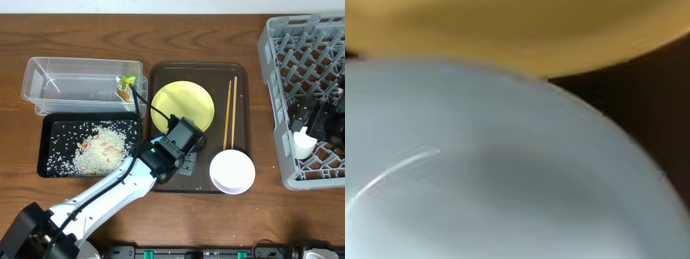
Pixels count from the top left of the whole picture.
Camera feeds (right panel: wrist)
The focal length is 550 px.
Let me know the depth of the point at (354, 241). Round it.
Approximately 16 cm.
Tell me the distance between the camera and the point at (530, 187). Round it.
Approximately 15 cm.
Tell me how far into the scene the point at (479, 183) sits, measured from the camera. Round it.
Approximately 16 cm.
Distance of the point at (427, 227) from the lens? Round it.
Approximately 16 cm.
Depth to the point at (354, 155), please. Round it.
Approximately 15 cm.
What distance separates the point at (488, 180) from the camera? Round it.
Approximately 16 cm.
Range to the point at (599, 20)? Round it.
Approximately 15 cm.
